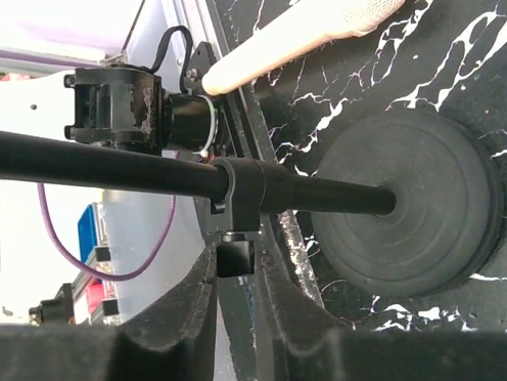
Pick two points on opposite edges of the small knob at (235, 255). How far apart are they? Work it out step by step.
Real size ≈ 1.2 cm
Endpoints: (235, 241), (235, 276)
Size in the image = 276 - 241 = 35 px
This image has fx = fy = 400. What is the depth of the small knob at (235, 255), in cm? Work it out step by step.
Distance from the camera = focal length × real size / size in the image = 400 × 1.2 / 35 = 13.7 cm
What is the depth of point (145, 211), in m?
0.64
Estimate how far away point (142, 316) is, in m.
0.08
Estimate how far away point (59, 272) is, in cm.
227.9
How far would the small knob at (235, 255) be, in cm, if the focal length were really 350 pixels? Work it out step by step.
Distance from the camera = focal length × real size / size in the image = 350 × 1.2 / 35 = 12.0 cm
